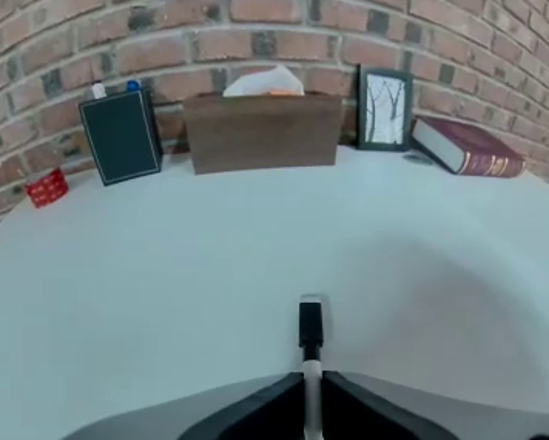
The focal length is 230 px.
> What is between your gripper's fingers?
A slim white and black pen-like object.
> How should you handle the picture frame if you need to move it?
Grip its edges gently and keep it upright.
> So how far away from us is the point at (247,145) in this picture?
approximately 31.6 cm
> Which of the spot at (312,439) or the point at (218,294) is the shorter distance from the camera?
the spot at (312,439)
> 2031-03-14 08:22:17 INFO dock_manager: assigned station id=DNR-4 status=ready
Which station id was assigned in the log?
The assigned station id was DNR-4.
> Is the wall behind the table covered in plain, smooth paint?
No, the wall is made of brick.
